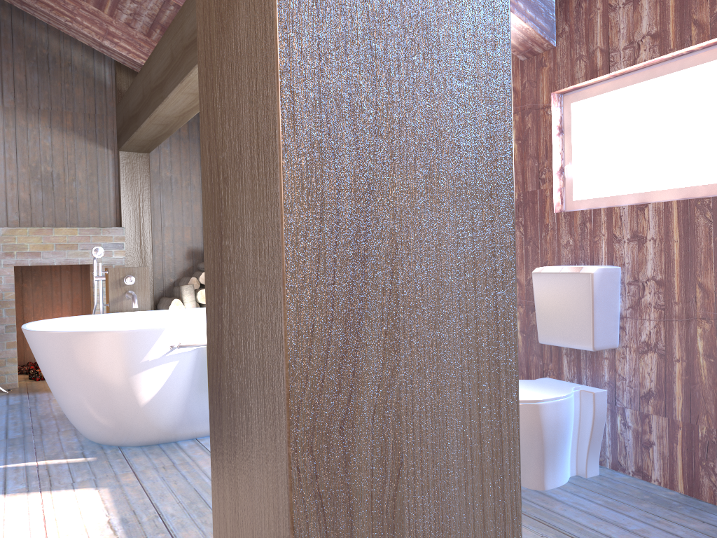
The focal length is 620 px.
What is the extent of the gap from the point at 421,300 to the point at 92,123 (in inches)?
221

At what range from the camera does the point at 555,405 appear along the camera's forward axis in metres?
2.49

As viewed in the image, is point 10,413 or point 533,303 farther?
point 10,413

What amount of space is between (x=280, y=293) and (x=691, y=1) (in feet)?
8.23

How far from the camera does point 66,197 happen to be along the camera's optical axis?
17.7 ft

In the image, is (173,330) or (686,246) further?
(173,330)

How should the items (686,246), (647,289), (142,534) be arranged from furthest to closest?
(647,289), (686,246), (142,534)

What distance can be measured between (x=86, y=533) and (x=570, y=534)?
1723mm

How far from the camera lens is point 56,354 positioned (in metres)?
3.09

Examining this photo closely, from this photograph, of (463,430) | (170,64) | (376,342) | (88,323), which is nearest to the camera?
(376,342)

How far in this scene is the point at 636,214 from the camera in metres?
2.61

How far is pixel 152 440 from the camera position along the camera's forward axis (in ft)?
10.7

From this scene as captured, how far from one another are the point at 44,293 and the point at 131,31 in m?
2.91

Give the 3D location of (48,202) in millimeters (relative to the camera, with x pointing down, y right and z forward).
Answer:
(-573, -2656, 5324)

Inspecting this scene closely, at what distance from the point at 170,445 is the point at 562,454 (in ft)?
6.58

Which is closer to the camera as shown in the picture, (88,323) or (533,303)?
(533,303)

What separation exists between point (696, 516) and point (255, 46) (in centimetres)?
242

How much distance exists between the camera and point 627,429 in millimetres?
2686

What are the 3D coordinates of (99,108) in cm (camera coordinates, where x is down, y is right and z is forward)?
(-142, -230, 552)

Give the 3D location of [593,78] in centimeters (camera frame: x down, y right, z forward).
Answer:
(-86, 105, 279)

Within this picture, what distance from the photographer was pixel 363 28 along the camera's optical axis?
550 mm

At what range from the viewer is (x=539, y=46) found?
3007 mm

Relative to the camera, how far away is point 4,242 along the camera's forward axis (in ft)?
16.3
